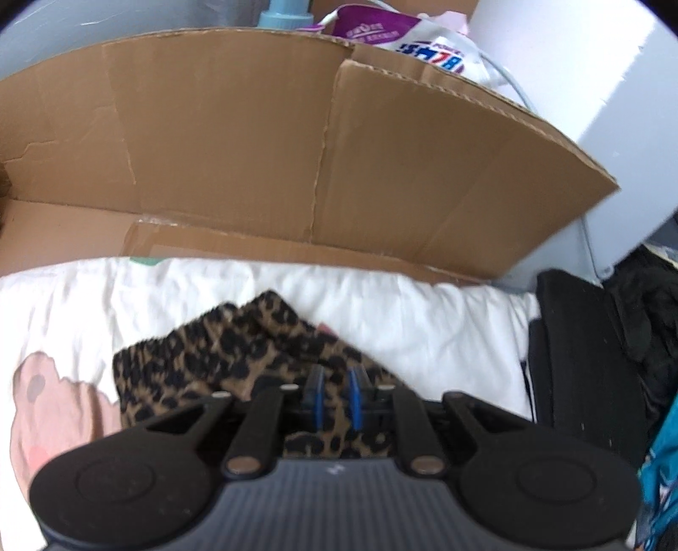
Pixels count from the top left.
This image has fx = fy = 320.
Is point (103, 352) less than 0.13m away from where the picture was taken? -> Nope
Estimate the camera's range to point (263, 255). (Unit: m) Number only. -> 0.309
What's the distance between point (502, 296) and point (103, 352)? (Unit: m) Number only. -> 0.397
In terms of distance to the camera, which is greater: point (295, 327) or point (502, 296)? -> point (502, 296)
